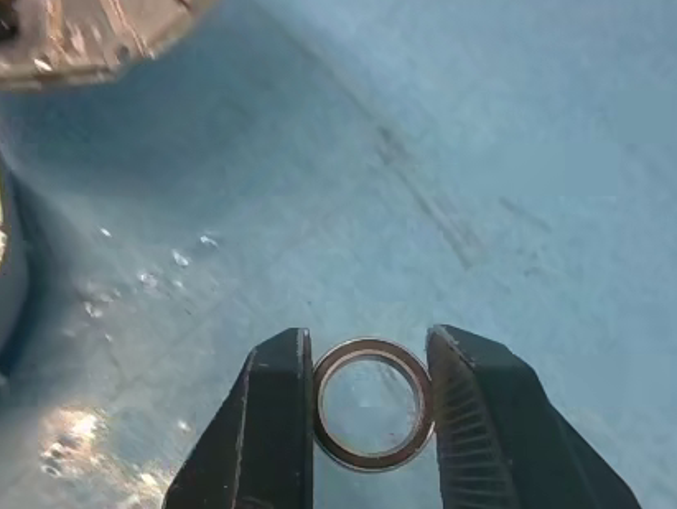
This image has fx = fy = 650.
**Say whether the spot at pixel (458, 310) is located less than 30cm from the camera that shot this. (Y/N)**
Y

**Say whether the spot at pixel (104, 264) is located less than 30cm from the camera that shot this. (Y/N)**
Y

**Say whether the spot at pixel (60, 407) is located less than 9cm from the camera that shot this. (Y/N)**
N

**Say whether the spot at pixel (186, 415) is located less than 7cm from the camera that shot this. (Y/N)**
N

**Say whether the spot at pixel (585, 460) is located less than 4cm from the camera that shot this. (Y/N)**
N

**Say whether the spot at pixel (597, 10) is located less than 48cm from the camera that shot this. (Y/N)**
Y

